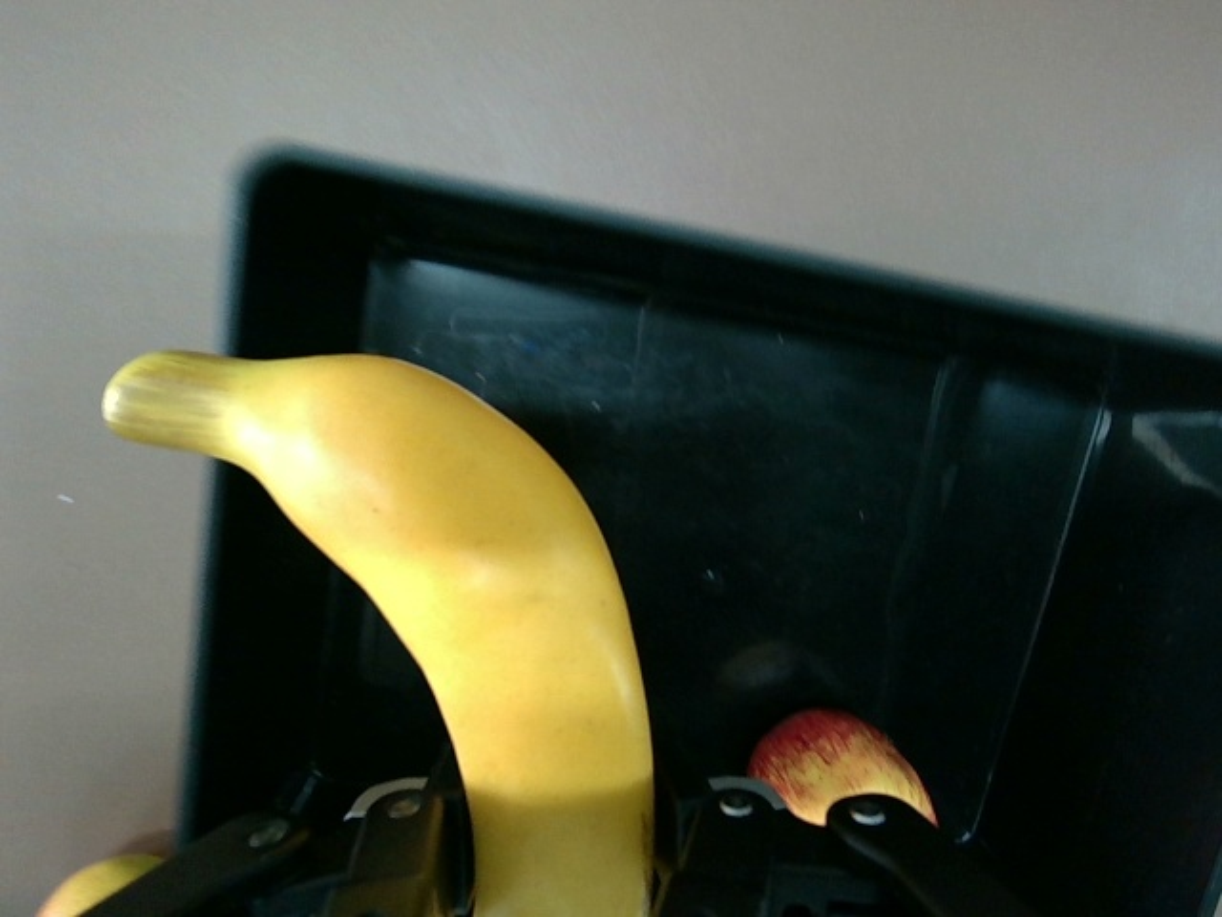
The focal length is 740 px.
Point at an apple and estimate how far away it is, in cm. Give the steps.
Position in the image: (821, 755)
Endpoints: (749, 767), (911, 767)
Size in the image = 911 - 749 = 162 px
Physical size ~ 6.2 cm
Depth = focal length * physical size / size in the image = 740 * 6.2 / 162 = 28.3 cm
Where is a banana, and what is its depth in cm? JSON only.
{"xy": [464, 533], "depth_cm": 11.2}
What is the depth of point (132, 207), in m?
0.26
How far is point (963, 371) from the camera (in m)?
0.30
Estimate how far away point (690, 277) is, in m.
0.25
